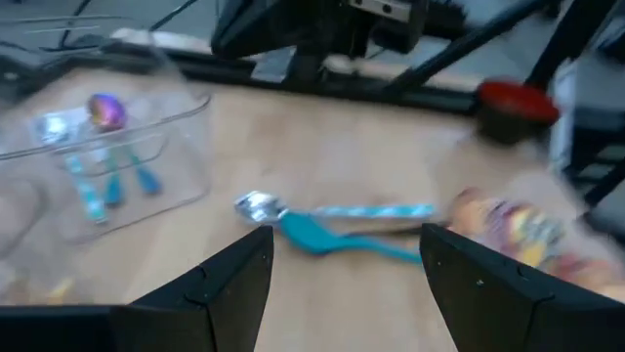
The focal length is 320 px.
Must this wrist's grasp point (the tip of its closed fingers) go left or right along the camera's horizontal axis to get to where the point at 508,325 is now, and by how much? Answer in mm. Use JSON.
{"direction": "right", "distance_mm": 30}

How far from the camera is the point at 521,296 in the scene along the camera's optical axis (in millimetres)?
60

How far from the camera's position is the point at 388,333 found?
0.241 metres

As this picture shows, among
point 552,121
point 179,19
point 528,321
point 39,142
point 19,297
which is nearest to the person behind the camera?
point 528,321

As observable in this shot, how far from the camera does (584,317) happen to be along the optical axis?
4.8cm

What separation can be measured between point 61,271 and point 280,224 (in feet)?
0.583

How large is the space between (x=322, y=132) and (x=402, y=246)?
19.5 cm

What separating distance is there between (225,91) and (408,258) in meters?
0.360

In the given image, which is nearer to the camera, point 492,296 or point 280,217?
point 492,296

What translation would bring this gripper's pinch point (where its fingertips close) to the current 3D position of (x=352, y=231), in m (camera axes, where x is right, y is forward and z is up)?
(0.026, 0.202, -0.032)

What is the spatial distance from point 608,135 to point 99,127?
0.741 metres

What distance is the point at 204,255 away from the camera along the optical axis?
27.3cm

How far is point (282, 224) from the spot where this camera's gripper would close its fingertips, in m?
0.182

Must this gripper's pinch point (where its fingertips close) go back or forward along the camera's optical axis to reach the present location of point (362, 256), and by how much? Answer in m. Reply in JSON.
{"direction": "forward", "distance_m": 0.181}

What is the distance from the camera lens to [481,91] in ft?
1.484

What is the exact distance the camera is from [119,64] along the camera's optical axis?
484mm

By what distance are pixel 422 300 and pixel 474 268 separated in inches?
8.39

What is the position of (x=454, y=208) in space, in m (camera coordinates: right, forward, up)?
(0.134, 0.303, -0.029)

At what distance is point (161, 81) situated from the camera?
0.477 meters

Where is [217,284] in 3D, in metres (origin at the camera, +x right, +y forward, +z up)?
(-0.020, 0.066, -0.022)

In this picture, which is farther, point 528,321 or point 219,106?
point 219,106

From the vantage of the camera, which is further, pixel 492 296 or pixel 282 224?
pixel 282 224

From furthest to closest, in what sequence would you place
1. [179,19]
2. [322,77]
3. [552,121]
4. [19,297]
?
[179,19]
[322,77]
[552,121]
[19,297]

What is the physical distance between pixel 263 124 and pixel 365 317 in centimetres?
27.8

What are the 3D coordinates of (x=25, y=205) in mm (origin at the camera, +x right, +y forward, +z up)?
(-267, 289, -25)

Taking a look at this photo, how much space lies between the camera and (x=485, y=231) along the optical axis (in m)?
0.268

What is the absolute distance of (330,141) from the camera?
419 millimetres
